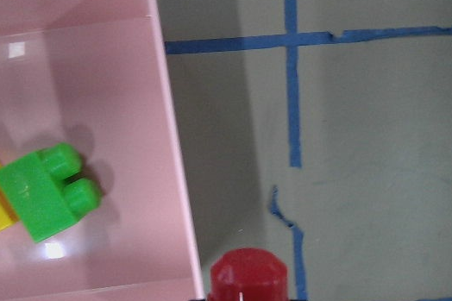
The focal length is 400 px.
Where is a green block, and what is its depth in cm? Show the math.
Location: (48, 201)
Endpoints: (29, 153), (70, 225)
Apparent size = √((70 - 29)² + (225 - 153)²) = 83 px
Real size ≈ 6.2 cm
Distance = focal length · real size / apparent size = 400 · 6.2 / 83 = 29.9 cm
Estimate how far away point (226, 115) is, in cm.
33.2
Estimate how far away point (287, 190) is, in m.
0.344
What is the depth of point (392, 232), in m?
0.353
